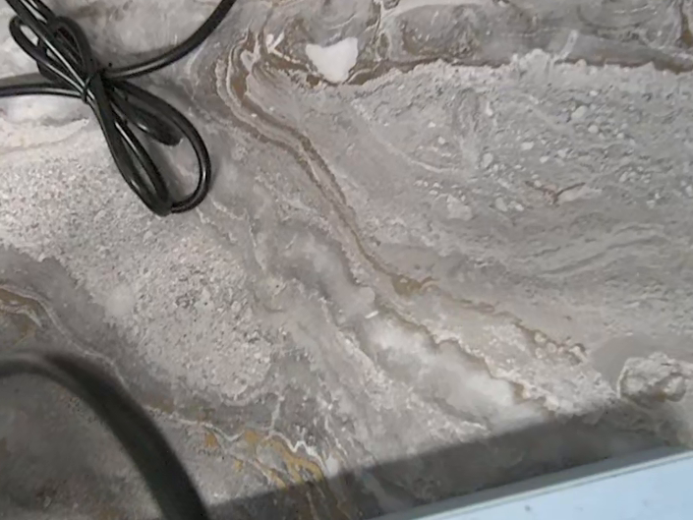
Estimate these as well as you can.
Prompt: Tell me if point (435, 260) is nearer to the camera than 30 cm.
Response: yes

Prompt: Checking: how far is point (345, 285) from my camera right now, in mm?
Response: 254 mm.

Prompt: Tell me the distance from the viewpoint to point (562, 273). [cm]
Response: 25.3 cm.

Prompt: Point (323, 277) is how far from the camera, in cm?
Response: The depth is 25.5 cm.

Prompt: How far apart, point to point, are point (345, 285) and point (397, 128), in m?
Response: Approximately 0.062 m.

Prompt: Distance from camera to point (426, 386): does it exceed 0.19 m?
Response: yes

